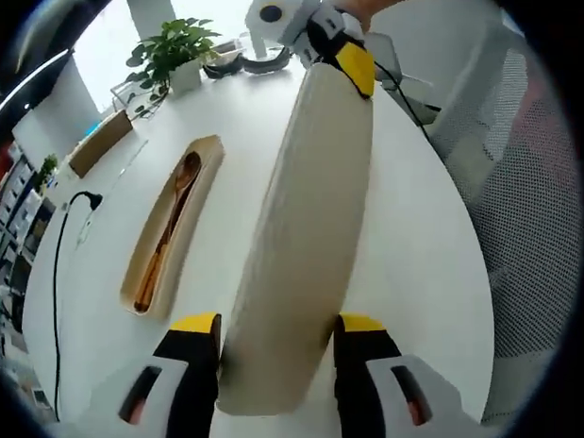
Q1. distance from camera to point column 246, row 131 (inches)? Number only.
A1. 11.3

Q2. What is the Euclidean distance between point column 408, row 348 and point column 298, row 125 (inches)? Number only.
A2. 6.3

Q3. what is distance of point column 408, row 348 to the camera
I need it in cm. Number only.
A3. 10.2

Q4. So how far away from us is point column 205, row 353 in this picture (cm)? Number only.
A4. 6.3

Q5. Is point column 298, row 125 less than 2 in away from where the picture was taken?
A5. No

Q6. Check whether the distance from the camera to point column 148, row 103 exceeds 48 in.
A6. No

